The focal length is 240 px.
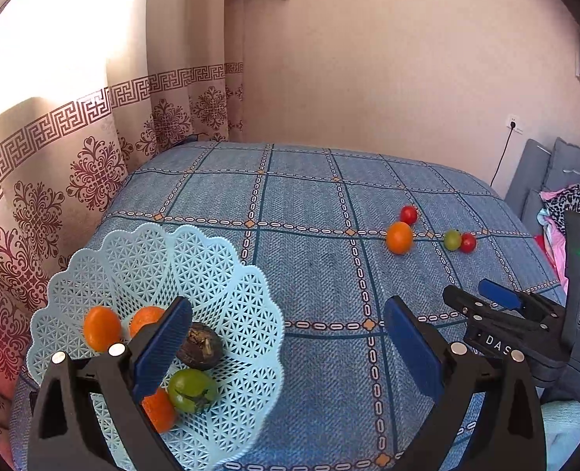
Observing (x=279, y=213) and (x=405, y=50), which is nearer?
(x=279, y=213)

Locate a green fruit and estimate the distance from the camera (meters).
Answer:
[191,389], 0.122 meters

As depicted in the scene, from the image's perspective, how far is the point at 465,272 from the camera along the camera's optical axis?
255 millimetres

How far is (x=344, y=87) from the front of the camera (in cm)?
89.6

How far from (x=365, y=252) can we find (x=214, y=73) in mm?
658

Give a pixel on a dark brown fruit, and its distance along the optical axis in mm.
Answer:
(201, 347), 149 mm

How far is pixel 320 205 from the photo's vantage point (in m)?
0.33

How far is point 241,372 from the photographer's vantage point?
0.15 meters

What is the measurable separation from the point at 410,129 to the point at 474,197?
0.76 m

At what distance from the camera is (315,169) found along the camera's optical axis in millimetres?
416

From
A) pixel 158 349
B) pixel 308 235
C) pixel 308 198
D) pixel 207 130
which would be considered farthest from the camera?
pixel 207 130

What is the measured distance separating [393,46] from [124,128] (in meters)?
1.06

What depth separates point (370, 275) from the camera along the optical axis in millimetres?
249

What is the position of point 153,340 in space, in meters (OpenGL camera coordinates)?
(-0.050, -0.039, -0.072)

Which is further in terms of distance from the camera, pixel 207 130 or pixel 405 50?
pixel 405 50

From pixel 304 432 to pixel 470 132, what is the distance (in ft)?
4.62

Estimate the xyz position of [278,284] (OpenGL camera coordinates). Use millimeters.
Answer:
(-11, -48, -230)

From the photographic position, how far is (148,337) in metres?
0.07

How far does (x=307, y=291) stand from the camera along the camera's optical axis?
22.8cm
